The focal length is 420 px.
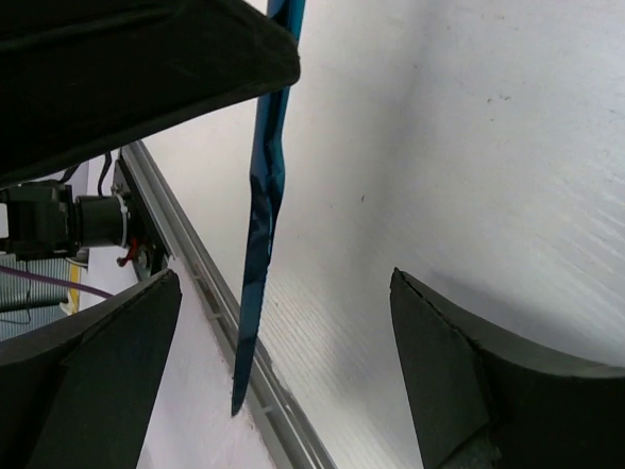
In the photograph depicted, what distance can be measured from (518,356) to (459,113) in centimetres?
10.8

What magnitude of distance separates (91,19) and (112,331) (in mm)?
66

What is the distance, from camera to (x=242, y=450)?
30.5 cm

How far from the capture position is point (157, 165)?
1.468 ft

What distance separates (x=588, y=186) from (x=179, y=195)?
1.140 ft

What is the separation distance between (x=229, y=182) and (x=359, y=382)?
0.578 ft

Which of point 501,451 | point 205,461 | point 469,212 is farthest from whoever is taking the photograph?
point 205,461

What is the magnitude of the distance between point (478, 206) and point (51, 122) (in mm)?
135

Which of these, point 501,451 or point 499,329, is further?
point 499,329

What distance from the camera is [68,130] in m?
0.085

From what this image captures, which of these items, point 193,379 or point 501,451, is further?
point 193,379

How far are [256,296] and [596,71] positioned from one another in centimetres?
12.5

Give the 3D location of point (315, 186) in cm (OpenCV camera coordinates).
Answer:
(0.1, -2.6, 22.9)

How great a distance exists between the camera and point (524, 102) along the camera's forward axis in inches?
5.46

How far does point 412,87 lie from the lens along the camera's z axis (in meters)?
0.174

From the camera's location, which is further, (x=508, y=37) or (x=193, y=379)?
(x=193, y=379)

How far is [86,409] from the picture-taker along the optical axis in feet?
0.271

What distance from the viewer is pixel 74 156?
83 mm

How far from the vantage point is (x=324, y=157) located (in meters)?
0.222

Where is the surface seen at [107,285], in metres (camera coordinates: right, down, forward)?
(-0.324, 0.081, 0.649)

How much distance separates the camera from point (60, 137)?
0.275 ft

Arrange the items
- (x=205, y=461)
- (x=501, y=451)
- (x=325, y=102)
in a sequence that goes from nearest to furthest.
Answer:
(x=501, y=451), (x=325, y=102), (x=205, y=461)

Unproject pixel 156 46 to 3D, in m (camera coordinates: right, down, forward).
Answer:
(-0.034, -0.042, 0.090)
